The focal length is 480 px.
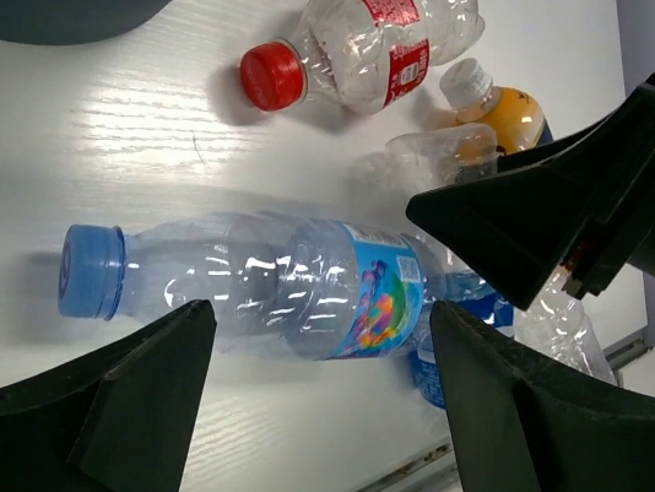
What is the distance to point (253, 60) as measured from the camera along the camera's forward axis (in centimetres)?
22.1

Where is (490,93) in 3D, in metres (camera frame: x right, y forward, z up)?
(0.108, 0.316, 0.101)

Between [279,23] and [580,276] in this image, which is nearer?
[580,276]

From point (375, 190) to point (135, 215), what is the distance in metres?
0.150

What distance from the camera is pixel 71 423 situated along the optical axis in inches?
2.86

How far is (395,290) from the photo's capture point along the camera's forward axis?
201mm

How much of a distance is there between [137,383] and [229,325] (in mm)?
82

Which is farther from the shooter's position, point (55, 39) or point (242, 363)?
point (242, 363)

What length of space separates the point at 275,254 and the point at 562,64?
0.482 metres

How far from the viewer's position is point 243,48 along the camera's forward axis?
0.790 feet

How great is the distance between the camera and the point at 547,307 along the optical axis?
33.2 cm

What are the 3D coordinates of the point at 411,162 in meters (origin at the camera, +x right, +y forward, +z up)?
(0.056, 0.318, 0.055)

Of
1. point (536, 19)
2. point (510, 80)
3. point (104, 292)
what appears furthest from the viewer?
point (536, 19)

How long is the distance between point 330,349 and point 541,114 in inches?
9.33

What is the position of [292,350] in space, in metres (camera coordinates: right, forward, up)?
(-0.014, 0.194, -0.042)

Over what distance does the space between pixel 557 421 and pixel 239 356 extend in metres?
0.181

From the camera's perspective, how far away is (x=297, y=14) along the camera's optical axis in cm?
26.6

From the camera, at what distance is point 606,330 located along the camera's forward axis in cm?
55.3

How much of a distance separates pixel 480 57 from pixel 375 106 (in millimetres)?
190

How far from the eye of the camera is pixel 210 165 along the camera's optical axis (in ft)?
0.735

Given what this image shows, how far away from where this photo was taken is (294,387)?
0.247 meters

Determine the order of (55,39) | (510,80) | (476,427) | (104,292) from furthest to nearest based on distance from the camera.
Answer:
(510,80) > (55,39) > (104,292) > (476,427)

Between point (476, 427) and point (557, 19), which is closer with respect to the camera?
point (476, 427)
